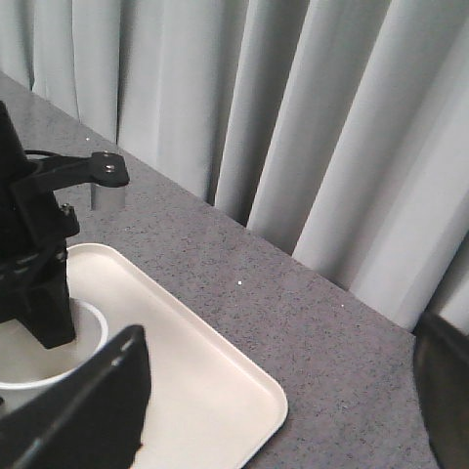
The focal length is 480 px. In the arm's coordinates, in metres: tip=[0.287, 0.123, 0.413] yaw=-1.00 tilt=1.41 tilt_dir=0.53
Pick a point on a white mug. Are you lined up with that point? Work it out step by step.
White mug: pixel (11, 366)
Spot straight below the gripper: below the picture
Offset right in the picture: about -0.158 m
Offset up in the picture: about 0.180 m
Picture right, in the arm's axes = (cos(yaw), sin(yaw)) = (cos(-1.00), sin(-1.00)) = (0.540, -0.841)
Picture up, in the arm's axes = (-sin(yaw), cos(yaw)) = (0.841, 0.540)
Move = offset right * picture right + offset up * picture up = -0.158 * (0.540, -0.841) + 0.180 * (0.841, 0.540) = (0.066, 0.230) m
Goal = tip + move = (0.287, 0.123) + (0.066, 0.230) = (0.353, 0.353) m
Length of the move = sqrt(0.066^2 + 0.230^2) = 0.239 m
Lined up (within 0.02 m)? 0.239 >= 0.02, so no
